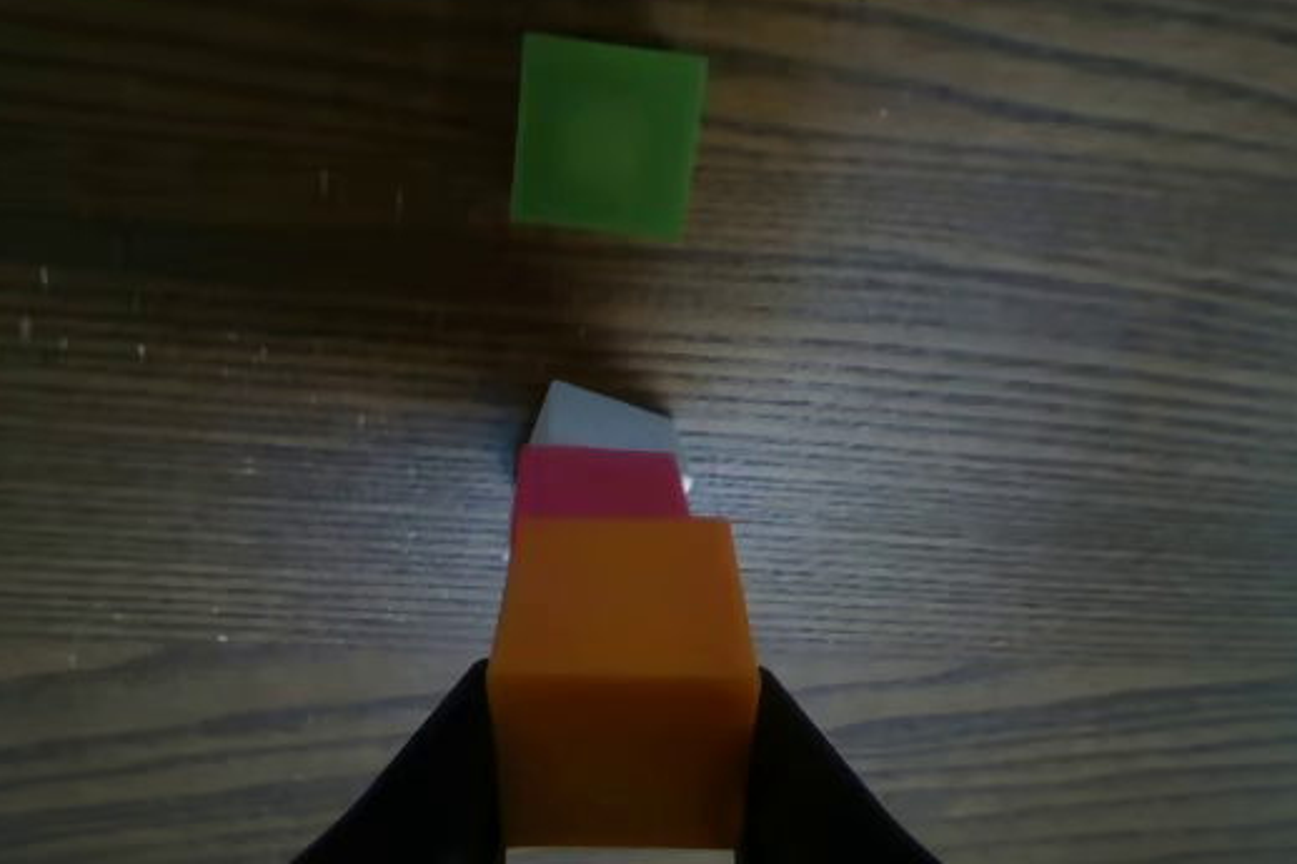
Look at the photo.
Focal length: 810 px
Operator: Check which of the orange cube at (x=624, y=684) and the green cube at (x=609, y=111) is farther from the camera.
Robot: The green cube.
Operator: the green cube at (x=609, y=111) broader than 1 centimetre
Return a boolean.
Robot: True
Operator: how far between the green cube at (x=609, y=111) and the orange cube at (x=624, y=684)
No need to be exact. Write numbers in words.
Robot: Eight centimetres.
